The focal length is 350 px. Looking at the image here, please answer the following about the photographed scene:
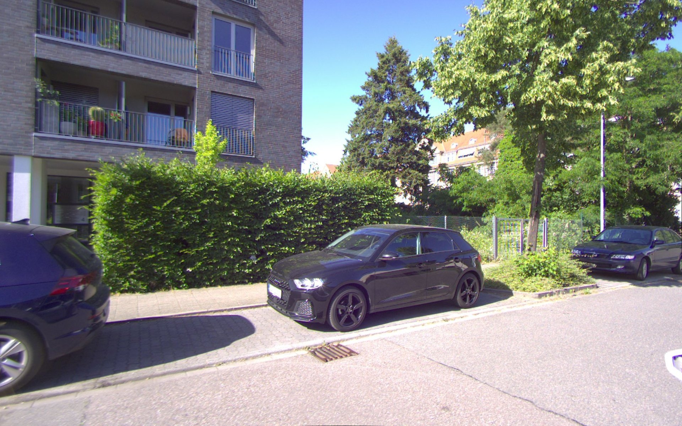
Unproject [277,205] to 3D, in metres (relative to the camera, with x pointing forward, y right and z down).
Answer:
(8.31, -1.57, -0.23)

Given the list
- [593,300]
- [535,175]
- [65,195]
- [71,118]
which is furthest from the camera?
[65,195]

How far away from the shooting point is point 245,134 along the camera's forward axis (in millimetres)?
14000

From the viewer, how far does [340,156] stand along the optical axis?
43.3m

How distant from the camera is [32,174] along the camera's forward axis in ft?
38.5

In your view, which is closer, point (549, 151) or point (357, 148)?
point (549, 151)

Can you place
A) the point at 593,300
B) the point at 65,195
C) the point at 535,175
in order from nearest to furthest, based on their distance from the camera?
1. the point at 593,300
2. the point at 535,175
3. the point at 65,195

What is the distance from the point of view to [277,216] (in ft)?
27.1

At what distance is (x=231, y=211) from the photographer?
7.68 meters

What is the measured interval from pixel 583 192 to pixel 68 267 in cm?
2121

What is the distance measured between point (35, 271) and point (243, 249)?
4778 millimetres

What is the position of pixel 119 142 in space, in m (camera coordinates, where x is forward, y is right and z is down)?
(11.70, -7.51, -2.36)

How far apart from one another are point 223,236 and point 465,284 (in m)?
5.13

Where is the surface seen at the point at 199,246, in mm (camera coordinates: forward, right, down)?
(7389, -3044, 619)

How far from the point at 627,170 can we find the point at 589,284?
1269 centimetres

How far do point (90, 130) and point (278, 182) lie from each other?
301 inches

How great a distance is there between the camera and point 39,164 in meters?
12.1

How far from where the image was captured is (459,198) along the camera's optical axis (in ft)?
71.8

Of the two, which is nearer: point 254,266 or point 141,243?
point 141,243

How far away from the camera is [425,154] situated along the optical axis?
3681cm

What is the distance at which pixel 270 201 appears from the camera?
27.0 ft

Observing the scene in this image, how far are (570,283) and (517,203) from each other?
1231cm

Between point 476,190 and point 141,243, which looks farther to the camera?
point 476,190
